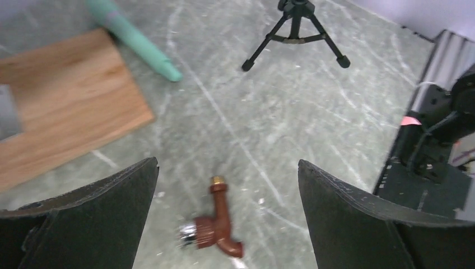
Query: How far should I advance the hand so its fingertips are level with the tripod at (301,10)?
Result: About 27.0 cm
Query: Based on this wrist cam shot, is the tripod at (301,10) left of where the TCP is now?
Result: No
